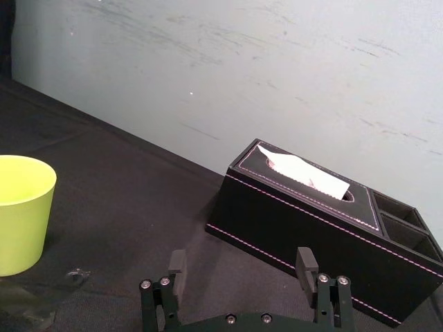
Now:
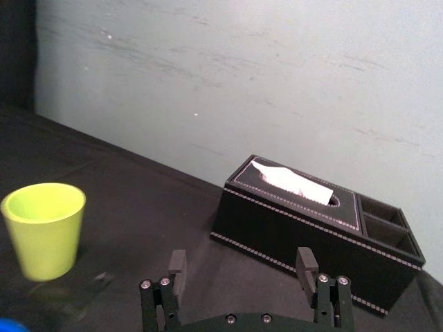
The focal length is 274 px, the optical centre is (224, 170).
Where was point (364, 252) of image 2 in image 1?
[382, 255]
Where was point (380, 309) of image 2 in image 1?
[392, 319]
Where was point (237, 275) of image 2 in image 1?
[235, 275]
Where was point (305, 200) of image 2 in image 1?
[317, 193]
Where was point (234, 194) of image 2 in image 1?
[239, 182]
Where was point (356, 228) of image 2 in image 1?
[375, 228]
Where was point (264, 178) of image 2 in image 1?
[271, 166]
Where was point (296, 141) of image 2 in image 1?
[298, 129]
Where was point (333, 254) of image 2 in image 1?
[347, 256]
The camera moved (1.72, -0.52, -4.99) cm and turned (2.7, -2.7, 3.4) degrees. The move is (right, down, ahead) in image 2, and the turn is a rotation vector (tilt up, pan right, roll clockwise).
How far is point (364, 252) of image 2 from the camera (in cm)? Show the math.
Match in image 1: (382, 255)
Lens distortion: small
Corrected for the turn = (382, 255) rotated by (-2.7, 2.7, -3.4) degrees = (408, 262)
Parallax in x = 408 - 364 = 44 px
Pixels from centre = 408 - 224 = 184 px
Depth = (focal length * move right - pixels from centre * move ahead) / parallax = (274 * 1.72 - 184 * (-4.99)) / 44 = (471.28 - (-918.16)) / 44 = 1389.44 / 44 = 31.6 cm
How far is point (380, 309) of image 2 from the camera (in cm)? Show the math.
Match in image 1: (392, 319)
Lens distortion: small
Corrected for the turn = (392, 319) rotated by (-2.7, 2.7, -3.4) degrees = (425, 330)
Parallax in x = 425 - 380 = 45 px
Pixels from centre = 425 - 224 = 201 px
Depth = (focal length * move right - pixels from centre * move ahead) / parallax = (274 * 1.72 - 201 * (-4.99)) / 45 = (471.28 - (-1002.99)) / 45 = 1474.27 / 45 = 32.8 cm
